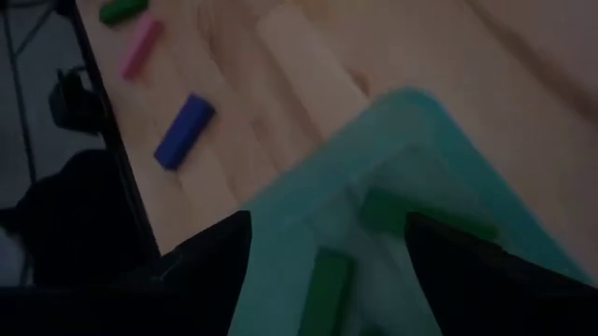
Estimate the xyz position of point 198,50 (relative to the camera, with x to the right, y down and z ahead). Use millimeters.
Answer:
(-106, -121, 308)

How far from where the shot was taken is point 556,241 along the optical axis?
0.163 m

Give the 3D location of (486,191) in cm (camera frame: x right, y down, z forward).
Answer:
(11.1, 1.4, 18.0)

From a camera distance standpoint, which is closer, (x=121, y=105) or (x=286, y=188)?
(x=286, y=188)

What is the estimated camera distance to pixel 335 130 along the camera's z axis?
0.753 ft

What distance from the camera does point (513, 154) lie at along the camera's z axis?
0.580ft

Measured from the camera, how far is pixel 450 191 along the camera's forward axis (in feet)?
0.619

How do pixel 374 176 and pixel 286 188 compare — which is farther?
pixel 286 188

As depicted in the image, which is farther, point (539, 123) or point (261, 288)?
point (261, 288)

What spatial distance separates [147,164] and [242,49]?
0.520ft

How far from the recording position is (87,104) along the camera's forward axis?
13.43 inches

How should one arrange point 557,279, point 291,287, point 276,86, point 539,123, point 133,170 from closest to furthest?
1. point 557,279
2. point 539,123
3. point 291,287
4. point 276,86
5. point 133,170

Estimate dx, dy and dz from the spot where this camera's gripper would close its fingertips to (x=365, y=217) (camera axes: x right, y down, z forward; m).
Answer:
(0.034, 0.015, 0.100)

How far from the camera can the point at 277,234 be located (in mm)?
240

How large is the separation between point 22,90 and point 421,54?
59.1cm

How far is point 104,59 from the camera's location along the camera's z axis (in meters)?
0.386

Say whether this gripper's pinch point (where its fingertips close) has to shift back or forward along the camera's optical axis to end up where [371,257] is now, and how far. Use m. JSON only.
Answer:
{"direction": "forward", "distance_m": 0.094}

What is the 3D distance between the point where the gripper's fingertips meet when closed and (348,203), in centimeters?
11.1

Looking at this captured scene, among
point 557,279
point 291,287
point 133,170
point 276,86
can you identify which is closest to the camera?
point 557,279

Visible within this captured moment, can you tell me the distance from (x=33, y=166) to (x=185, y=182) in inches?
11.83

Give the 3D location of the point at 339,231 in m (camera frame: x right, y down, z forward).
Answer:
(0.027, 0.045, 0.216)

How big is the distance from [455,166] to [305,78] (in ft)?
0.432

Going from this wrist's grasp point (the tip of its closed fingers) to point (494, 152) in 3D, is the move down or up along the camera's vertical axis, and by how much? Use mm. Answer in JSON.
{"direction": "up", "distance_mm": 28}

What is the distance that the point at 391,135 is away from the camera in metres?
0.210

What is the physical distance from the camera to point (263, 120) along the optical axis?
0.855 feet

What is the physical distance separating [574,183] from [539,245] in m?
0.039

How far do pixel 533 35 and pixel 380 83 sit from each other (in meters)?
0.092
